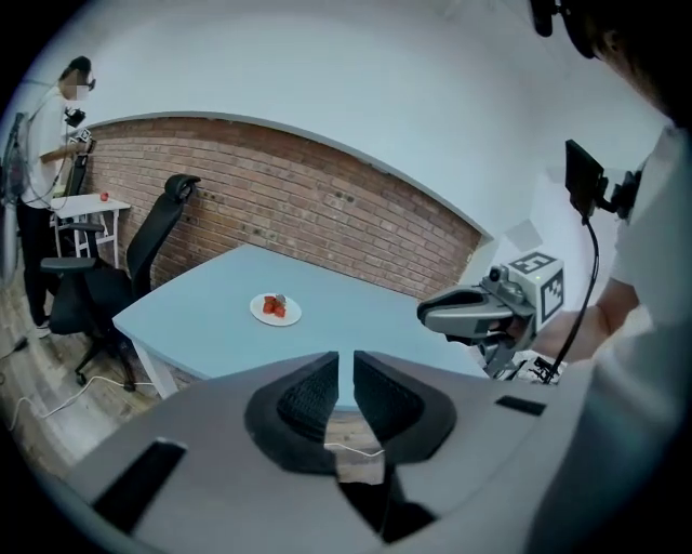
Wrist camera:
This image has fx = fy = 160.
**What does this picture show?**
A wide-angle view from a gripper shows a light blue table with a white plate of small red items, a black office chair, a brick wall, and two people with gripper equipment.

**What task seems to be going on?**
Handling items on a table with hand-held grippers

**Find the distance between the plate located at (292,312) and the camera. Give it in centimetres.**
47.7 cm

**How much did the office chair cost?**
The photo can't show what the chair cost.

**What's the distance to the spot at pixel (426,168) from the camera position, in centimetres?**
74.1 cm

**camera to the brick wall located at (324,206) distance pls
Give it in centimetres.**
87.6 cm

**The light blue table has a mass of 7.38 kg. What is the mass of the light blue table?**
7.38 kg

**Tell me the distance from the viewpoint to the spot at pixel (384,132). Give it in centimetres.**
65.4 cm

